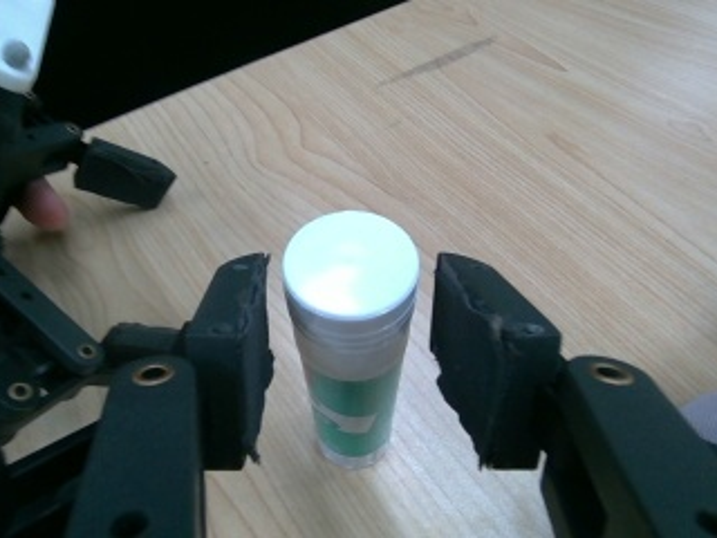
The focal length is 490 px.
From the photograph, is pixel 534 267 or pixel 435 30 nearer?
pixel 534 267

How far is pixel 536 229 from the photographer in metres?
0.222

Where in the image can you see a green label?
(352,406)

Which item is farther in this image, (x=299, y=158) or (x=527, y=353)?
(x=299, y=158)

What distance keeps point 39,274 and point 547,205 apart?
23.4 cm

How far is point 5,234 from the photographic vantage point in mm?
221

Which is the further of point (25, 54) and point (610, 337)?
point (610, 337)

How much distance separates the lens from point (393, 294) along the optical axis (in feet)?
0.283

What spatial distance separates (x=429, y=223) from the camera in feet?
0.737

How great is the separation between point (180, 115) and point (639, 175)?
0.798ft

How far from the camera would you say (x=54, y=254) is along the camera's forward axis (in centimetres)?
21.5

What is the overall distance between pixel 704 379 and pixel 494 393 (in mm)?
145

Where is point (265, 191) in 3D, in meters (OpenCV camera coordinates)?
(-0.046, -0.038, 0.238)

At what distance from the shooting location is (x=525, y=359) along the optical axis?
7.4 centimetres

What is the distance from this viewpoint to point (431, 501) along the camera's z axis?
15.5 centimetres

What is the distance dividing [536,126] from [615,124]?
4.0cm

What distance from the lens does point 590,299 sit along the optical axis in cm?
20.0

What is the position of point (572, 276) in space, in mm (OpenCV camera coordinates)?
(87, 3, 207)
